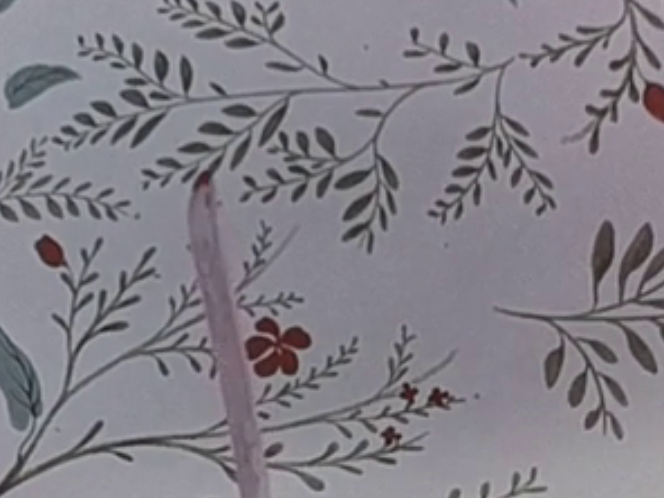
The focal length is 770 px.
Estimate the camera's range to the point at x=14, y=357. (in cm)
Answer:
about 18.1 cm
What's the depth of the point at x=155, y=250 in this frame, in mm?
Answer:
about 181 mm
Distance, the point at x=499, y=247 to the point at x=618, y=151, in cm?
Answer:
about 3.7 cm
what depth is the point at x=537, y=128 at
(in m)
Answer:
about 0.173 m
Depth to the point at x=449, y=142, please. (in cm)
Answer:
about 17.5 cm
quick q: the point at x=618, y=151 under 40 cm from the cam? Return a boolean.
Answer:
true
